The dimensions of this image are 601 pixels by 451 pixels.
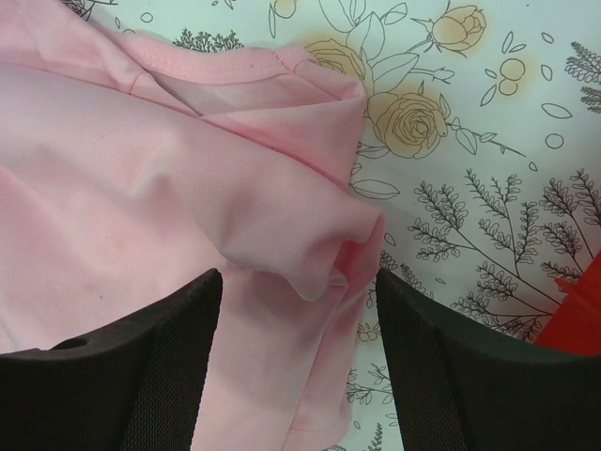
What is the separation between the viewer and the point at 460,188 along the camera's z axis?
0.509ft

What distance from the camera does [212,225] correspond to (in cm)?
13.6

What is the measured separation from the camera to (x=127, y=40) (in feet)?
0.565

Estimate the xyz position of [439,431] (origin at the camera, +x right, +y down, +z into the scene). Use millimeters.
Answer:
(30, 44, 80)

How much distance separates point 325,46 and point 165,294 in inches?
5.33

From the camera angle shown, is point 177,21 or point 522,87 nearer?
point 522,87

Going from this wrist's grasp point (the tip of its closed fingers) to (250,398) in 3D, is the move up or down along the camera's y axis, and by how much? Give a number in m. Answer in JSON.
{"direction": "down", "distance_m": 0.056}

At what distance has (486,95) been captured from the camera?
0.476 feet

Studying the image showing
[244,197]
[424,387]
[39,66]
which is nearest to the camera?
[424,387]

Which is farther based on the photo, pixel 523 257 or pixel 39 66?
pixel 39 66

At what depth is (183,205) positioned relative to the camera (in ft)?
0.485

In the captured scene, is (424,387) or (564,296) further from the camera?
(564,296)

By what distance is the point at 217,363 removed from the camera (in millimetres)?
163

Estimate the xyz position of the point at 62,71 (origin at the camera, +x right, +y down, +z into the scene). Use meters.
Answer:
(-0.116, -0.077, 0.178)

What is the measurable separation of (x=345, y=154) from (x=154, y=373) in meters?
0.109

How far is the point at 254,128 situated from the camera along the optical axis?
0.152m

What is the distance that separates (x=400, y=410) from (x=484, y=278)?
3.07 inches

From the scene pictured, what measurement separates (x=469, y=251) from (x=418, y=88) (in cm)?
7.2

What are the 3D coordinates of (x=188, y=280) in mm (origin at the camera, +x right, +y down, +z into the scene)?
(-53, 24, 173)

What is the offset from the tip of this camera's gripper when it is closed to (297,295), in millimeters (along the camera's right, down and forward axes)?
(0, 9, 7)

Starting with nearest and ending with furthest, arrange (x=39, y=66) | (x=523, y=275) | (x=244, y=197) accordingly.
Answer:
(x=244, y=197), (x=523, y=275), (x=39, y=66)

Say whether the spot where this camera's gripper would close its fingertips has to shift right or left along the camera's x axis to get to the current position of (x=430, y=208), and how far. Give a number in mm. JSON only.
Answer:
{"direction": "right", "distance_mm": 58}

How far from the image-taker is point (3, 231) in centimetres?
18.6

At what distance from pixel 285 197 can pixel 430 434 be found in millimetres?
87

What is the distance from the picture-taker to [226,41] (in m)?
0.165

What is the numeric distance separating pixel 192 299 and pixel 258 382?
0.072 metres

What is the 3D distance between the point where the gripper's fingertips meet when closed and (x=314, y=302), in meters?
0.015
